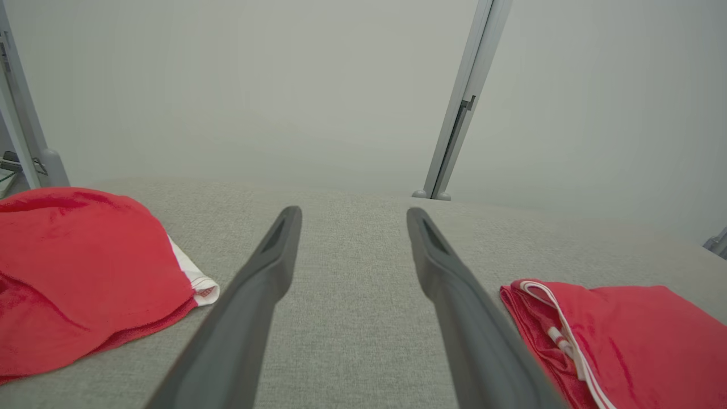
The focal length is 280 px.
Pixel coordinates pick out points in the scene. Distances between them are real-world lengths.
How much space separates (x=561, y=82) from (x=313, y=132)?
59.8 cm

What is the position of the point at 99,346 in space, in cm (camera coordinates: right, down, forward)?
(-17.8, 10.2, 18.0)

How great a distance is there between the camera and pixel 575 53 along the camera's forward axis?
60.9 cm

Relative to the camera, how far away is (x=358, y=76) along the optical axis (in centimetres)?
62.2

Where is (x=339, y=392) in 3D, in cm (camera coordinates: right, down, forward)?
(-1.5, 12.9, 18.1)

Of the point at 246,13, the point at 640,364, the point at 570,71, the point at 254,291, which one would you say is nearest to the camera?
the point at 254,291

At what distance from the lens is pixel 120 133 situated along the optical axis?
65.9cm

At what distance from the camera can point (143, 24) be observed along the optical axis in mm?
552

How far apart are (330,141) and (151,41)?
1.409 feet

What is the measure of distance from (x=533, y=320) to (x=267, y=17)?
666 mm

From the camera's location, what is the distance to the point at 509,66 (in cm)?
62.2

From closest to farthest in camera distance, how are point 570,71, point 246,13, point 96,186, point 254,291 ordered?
point 254,291
point 96,186
point 246,13
point 570,71

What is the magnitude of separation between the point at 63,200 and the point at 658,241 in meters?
0.82

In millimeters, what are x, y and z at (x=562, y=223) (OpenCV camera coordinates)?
(321, 43, 441)

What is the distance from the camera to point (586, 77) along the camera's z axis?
0.64 metres

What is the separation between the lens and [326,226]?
0.34m

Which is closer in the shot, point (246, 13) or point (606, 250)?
point (606, 250)

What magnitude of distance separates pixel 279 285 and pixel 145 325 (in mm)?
188

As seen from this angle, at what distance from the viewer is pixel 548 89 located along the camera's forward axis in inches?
25.47

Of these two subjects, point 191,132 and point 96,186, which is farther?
point 191,132

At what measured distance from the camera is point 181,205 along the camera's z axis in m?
0.34

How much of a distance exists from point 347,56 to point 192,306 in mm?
560

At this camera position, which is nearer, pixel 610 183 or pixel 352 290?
pixel 352 290
